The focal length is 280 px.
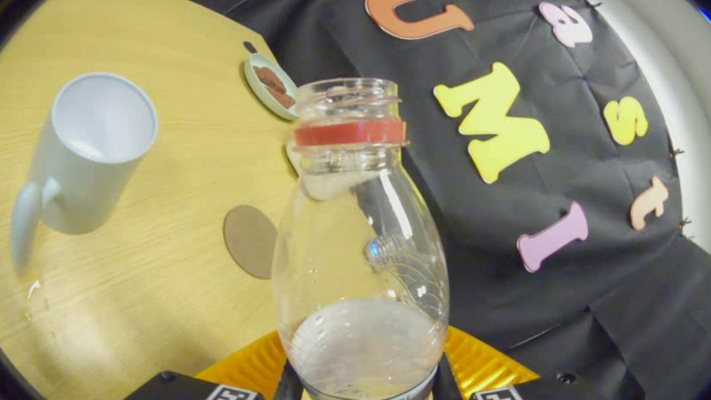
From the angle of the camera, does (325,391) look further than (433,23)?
No

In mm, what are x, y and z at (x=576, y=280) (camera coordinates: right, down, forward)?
(789, 317, 751)

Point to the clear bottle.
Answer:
(361, 259)

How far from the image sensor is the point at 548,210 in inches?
29.13

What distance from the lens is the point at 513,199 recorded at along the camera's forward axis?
2.467 ft

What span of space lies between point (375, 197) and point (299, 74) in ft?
2.755

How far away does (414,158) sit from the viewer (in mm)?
771

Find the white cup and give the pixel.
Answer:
[94,151]

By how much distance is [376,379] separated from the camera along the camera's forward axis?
82mm

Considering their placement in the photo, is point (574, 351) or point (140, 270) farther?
point (574, 351)

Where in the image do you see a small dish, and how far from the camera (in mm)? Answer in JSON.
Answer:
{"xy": [269, 86], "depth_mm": 579}

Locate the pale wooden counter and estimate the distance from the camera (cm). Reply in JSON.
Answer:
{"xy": [150, 268], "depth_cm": 19.0}

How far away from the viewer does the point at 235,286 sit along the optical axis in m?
0.262

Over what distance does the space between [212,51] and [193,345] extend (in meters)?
0.661

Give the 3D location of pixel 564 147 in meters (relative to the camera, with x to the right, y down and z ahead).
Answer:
(0.663, -0.208, 0.716)

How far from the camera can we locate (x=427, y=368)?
0.085 meters

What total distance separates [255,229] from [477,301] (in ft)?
2.546

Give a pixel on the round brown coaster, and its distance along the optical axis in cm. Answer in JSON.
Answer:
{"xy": [251, 240], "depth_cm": 32.7}

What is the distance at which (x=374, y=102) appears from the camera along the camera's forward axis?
0.081m

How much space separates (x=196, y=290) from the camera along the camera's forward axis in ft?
0.719

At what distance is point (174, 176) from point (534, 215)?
891 mm

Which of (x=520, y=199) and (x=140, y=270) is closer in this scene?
(x=140, y=270)
